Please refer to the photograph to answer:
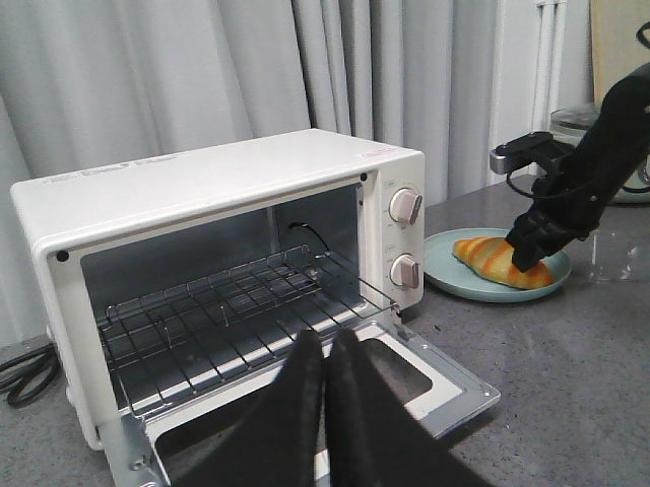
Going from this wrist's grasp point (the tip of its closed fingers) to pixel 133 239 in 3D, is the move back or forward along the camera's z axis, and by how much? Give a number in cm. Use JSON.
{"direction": "forward", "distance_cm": 25.7}

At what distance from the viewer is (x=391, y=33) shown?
0.83 meters

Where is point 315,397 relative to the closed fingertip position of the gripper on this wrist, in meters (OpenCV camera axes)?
(-0.001, -0.004, -0.033)

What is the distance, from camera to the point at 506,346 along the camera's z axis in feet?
1.75

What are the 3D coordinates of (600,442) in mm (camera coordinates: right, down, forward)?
(222, 177, 407)

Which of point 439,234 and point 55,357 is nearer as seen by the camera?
point 55,357

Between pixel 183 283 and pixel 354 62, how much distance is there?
457 millimetres

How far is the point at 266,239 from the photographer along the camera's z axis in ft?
2.10

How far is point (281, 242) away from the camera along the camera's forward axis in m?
0.66

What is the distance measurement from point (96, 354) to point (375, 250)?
0.883 feet

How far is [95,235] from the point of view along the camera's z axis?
0.35 metres

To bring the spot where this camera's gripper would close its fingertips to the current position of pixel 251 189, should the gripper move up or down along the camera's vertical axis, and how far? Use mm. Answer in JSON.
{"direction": "up", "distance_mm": 61}

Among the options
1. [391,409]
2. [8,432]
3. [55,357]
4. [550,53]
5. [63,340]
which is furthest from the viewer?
[550,53]

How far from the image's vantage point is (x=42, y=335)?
615 mm

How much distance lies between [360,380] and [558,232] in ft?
1.72

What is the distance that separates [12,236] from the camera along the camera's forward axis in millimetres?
575

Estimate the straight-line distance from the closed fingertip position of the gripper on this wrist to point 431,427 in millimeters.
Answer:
312

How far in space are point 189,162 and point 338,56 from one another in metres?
0.37

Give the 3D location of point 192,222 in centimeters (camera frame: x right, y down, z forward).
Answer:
(-10.4, -0.1, 39.2)

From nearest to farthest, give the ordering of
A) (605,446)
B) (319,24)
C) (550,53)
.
(605,446) → (319,24) → (550,53)

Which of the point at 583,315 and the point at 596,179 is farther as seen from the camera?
the point at 583,315

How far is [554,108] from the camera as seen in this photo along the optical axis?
1073 millimetres

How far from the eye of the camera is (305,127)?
79.2cm

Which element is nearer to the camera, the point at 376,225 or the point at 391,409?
the point at 391,409

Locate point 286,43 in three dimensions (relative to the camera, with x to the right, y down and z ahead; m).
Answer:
(-0.057, -0.266, 0.739)

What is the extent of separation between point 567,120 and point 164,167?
2.466 ft
